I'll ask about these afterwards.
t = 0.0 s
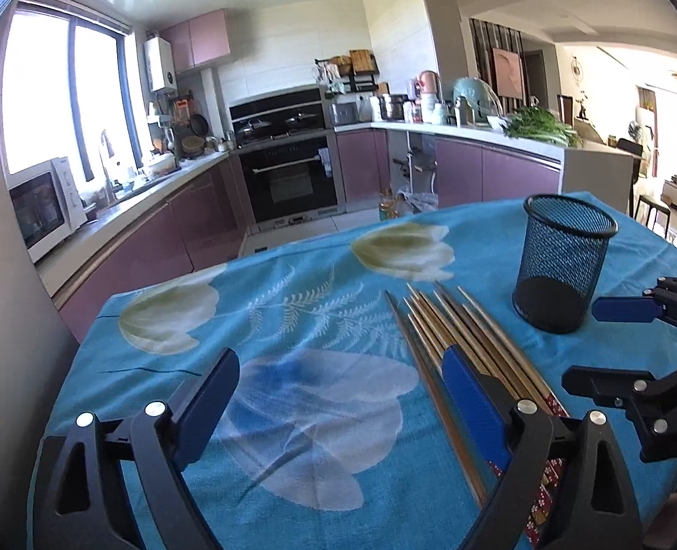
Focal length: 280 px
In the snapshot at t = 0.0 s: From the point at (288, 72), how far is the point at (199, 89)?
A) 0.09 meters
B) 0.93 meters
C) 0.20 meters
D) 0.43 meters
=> B)
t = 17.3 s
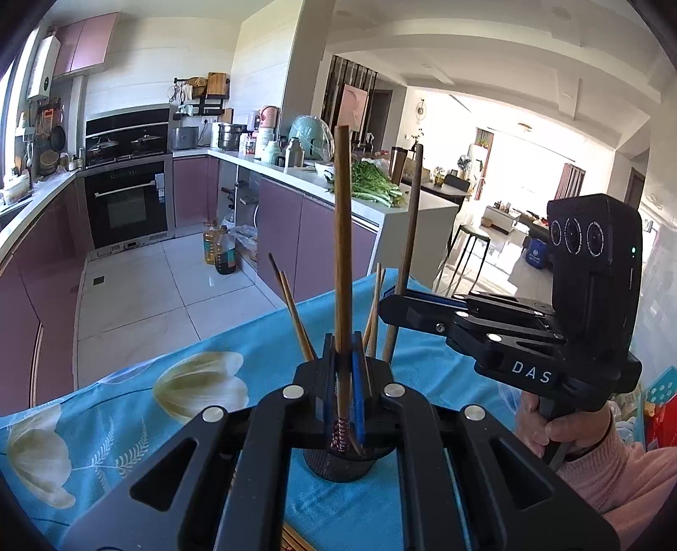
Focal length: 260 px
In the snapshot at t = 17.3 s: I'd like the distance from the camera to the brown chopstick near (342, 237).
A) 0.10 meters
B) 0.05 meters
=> A)
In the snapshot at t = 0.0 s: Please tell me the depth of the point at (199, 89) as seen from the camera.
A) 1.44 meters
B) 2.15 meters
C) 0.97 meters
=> B)
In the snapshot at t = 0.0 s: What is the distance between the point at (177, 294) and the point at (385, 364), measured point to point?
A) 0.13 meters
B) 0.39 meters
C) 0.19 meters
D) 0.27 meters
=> D)
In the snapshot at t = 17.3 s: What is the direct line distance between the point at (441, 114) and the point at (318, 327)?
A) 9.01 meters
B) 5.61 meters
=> B)
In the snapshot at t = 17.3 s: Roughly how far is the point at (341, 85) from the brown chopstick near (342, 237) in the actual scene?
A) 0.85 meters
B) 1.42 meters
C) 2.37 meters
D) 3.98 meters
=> D)
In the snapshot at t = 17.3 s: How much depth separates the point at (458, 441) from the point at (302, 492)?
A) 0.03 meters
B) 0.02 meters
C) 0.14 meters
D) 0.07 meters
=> C)
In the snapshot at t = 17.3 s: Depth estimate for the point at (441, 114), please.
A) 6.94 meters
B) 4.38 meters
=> B)
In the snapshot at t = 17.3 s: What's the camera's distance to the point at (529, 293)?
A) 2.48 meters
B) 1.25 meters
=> A)
